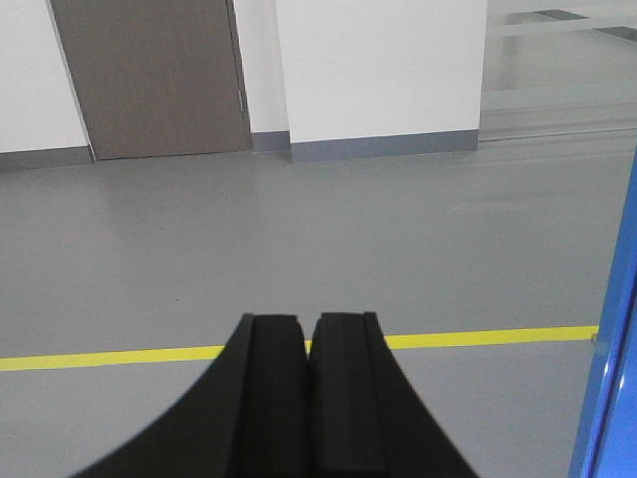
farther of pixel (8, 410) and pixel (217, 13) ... pixel (217, 13)
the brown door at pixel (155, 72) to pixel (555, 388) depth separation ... 1.42 m
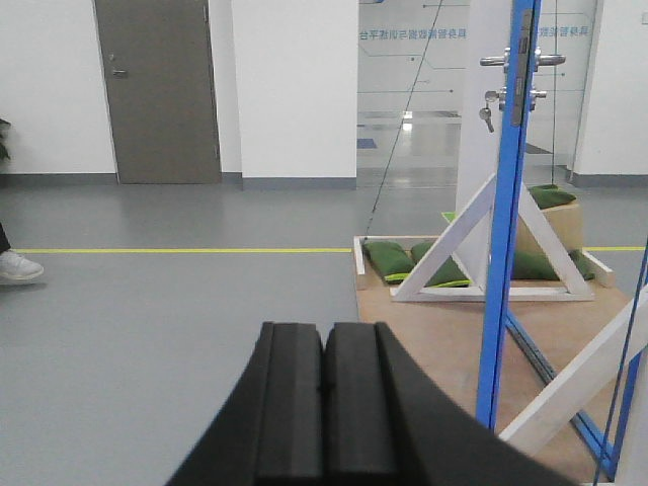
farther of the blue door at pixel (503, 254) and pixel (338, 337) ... the blue door at pixel (503, 254)
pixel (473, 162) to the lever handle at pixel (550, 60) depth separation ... 1.23 m
